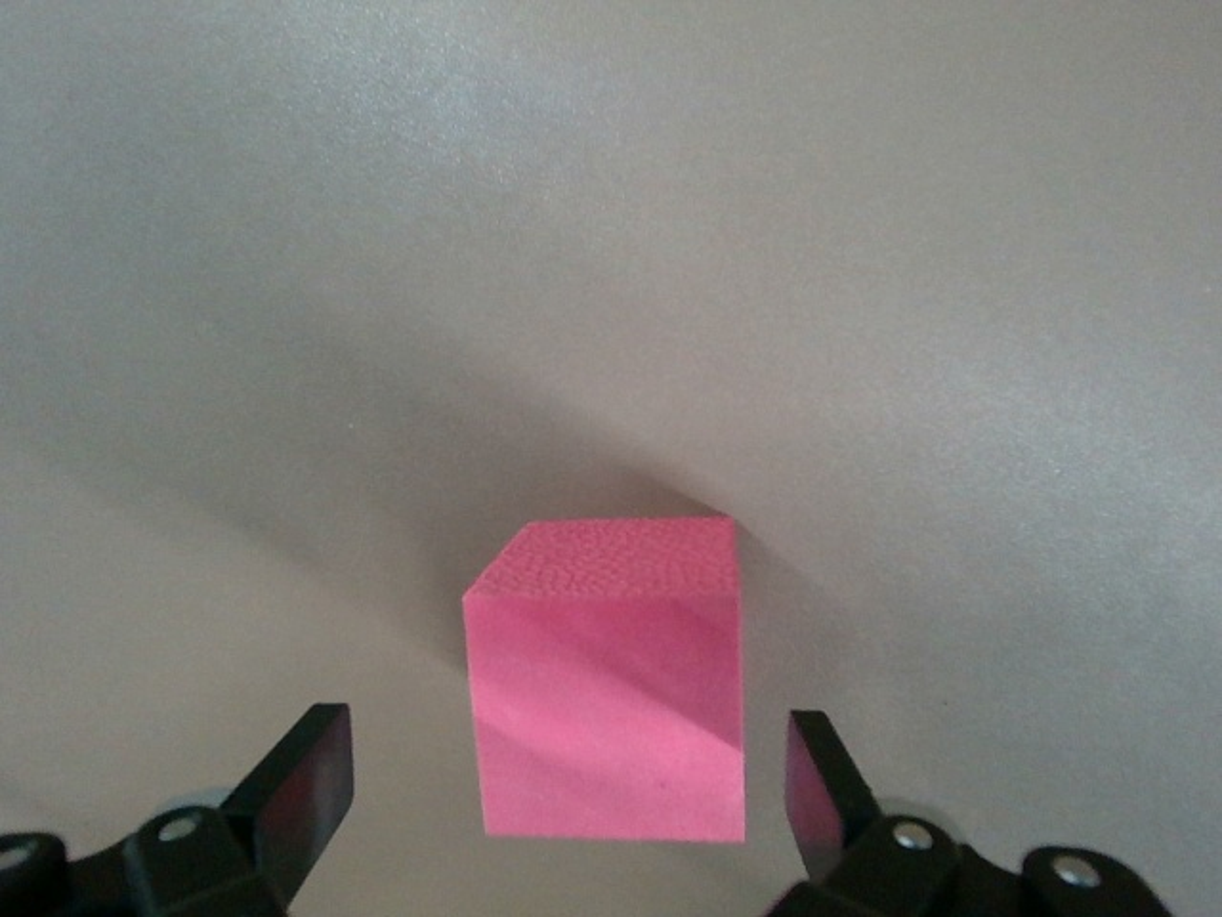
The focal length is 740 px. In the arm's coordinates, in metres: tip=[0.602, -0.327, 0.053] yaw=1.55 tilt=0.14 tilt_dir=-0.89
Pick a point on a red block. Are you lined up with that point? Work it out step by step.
Red block: pixel (608, 688)
Going straight down, the gripper lands at: (570, 746)
Error right in the picture: about 0.009 m
Error up in the picture: about 0.015 m
Picture right, in the arm's axes = (cos(yaw), sin(yaw)) = (cos(1.55), sin(1.55)) = (0.021, 1.000)
Picture up, in the arm's axes = (-sin(yaw), cos(yaw)) = (-1.000, 0.021)
Move = error right * picture right + error up * picture up = 0.009 * (0.021, 1.000) + 0.015 * (-1.000, 0.021) = (-0.015, 0.009) m
New position = tip + move = (0.602, -0.327) + (-0.015, 0.009) = (0.587, -0.318) m
Length of the move = sqrt((-0.015)^2 + 0.009^2) = 0.017 m
Lined up (within 0.02 m)? 0.017 < 0.02, so yes
